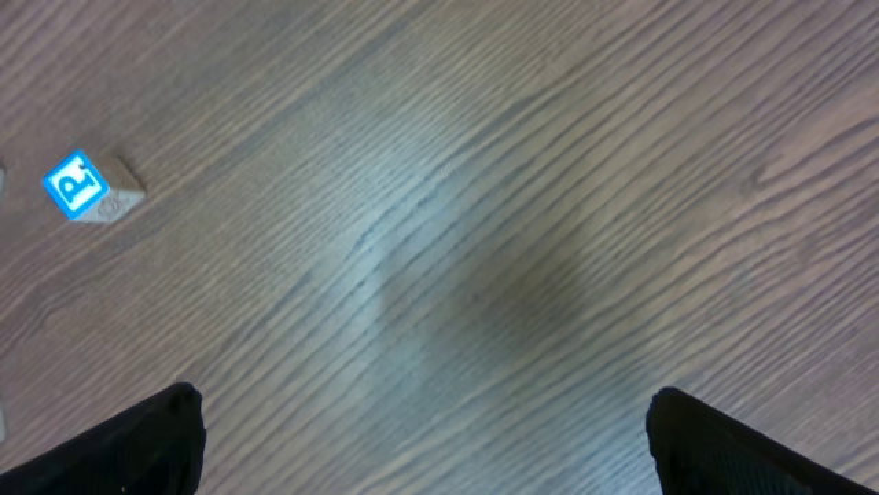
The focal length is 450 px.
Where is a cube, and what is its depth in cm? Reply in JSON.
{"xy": [96, 191], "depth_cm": 24.8}
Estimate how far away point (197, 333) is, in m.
0.28
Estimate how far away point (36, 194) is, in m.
0.28
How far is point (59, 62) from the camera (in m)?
0.28
